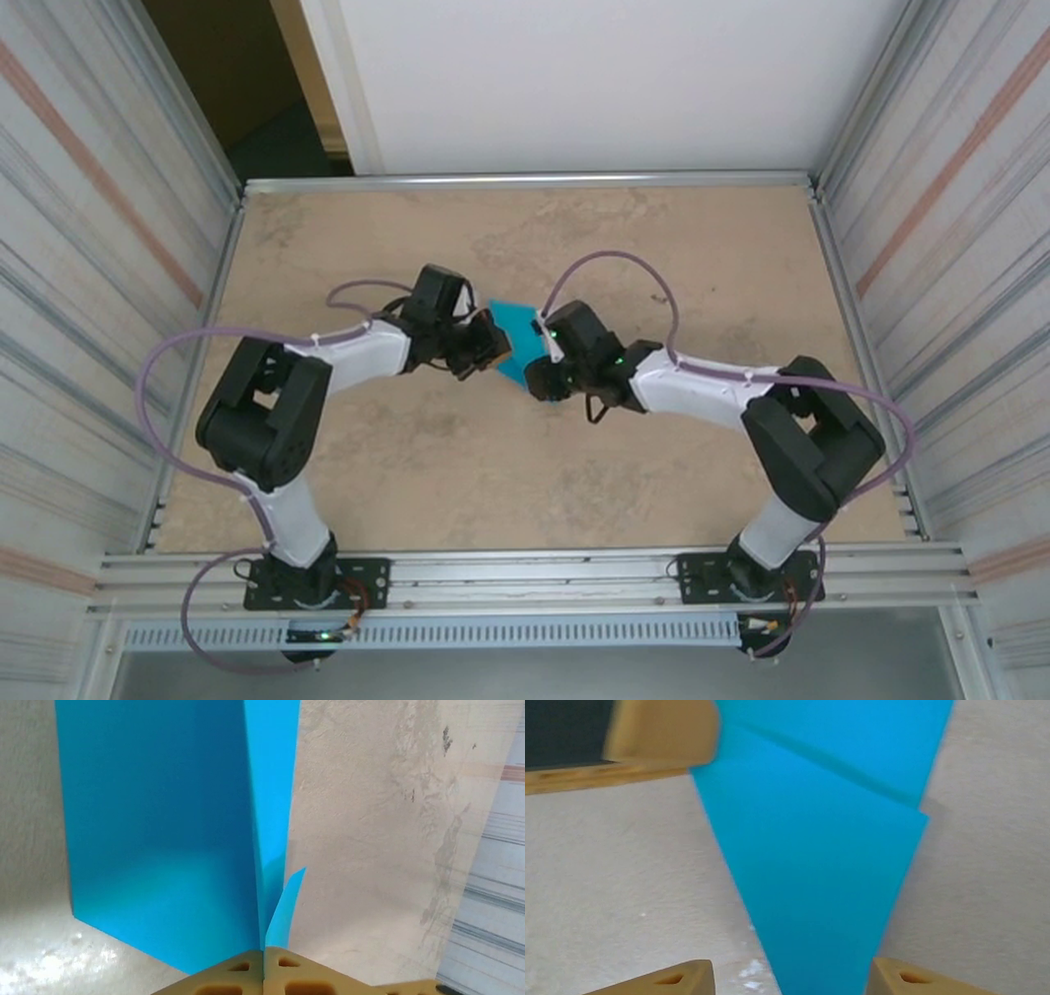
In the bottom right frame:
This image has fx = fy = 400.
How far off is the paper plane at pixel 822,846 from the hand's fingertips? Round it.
6 centimetres
